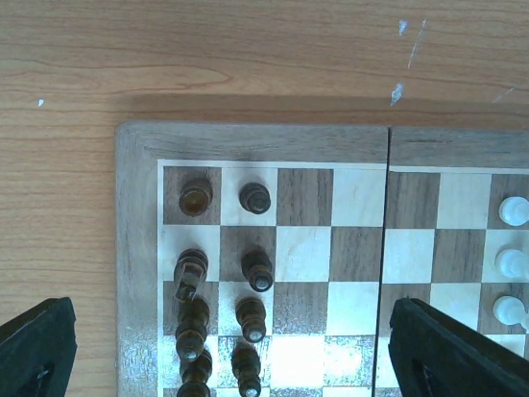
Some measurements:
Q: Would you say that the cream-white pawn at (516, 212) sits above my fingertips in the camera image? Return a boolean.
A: true
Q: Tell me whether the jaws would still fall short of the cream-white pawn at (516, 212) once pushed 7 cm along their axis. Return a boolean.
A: true
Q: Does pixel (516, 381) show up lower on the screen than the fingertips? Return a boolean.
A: true
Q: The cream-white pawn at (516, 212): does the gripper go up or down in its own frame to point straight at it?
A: down
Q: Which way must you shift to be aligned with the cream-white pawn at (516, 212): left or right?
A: right
